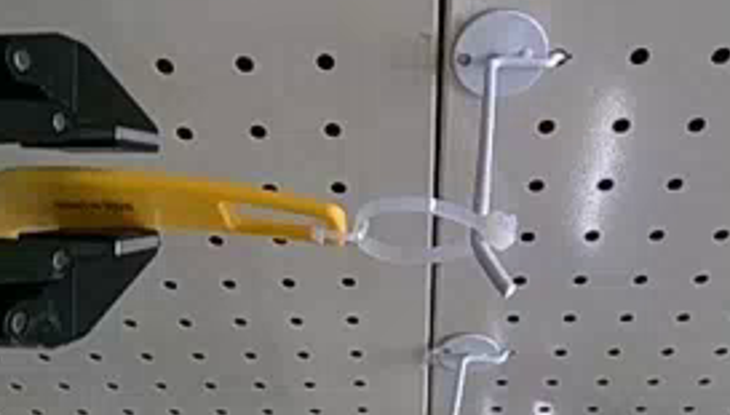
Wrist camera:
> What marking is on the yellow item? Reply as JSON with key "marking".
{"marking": "small dark lettering"}
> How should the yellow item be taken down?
Hold it firmly and ease its clear loop along the metal hook and off past the bent tip.
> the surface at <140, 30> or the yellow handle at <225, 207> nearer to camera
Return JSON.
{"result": "yellow handle at <225, 207>"}
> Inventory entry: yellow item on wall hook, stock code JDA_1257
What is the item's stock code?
JDA_1257
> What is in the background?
The background is a light grey pegboard wall with a dark vertical seam.
